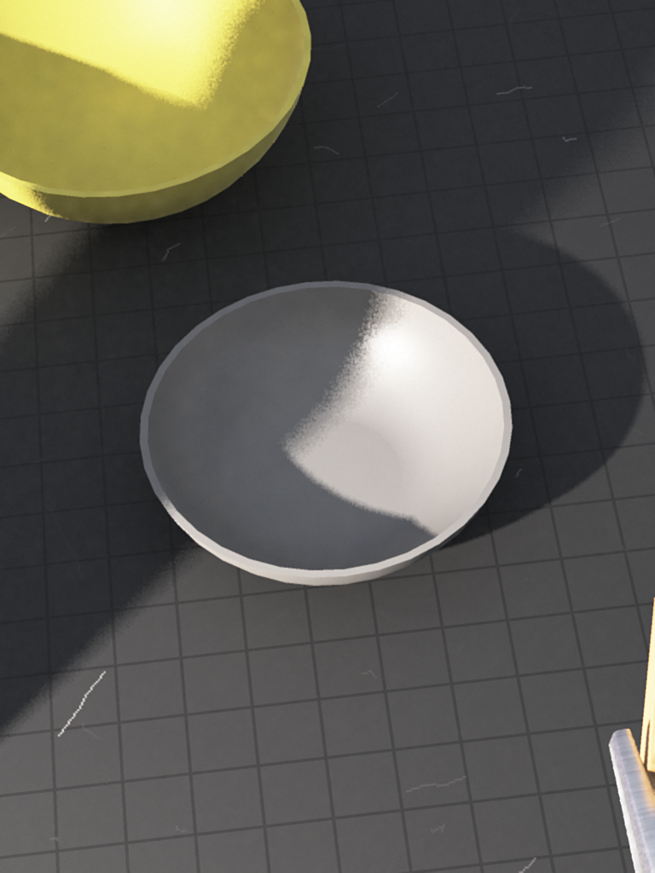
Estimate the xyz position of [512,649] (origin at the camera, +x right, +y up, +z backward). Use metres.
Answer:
(0.068, -0.078, -0.850)

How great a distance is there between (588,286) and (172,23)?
0.751 feet

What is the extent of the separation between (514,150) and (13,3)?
230mm

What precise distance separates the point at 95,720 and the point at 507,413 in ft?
0.626

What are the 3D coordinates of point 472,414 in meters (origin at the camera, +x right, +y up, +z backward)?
(0.056, 0.008, -0.891)

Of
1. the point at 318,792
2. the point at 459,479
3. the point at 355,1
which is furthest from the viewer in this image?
the point at 355,1

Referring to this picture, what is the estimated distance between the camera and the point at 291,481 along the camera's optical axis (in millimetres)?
896

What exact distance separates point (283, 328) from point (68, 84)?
0.621ft

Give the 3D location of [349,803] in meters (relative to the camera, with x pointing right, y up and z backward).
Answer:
(0.008, -0.130, -0.815)

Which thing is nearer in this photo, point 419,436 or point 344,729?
point 344,729

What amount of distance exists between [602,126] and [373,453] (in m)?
0.205

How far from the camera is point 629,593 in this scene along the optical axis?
2.830 feet

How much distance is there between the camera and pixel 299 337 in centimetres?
91.8

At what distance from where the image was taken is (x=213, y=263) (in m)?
0.971

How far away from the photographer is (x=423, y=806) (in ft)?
2.667

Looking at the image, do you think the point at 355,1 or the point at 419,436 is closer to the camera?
the point at 419,436

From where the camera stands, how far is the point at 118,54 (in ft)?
3.399

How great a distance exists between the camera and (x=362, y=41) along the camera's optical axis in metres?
1.048

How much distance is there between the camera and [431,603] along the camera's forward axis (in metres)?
0.864

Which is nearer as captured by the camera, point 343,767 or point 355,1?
point 343,767

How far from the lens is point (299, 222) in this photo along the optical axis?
3.224ft

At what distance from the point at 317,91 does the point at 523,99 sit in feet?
0.300

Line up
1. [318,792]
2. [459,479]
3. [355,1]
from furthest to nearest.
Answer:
[355,1], [459,479], [318,792]
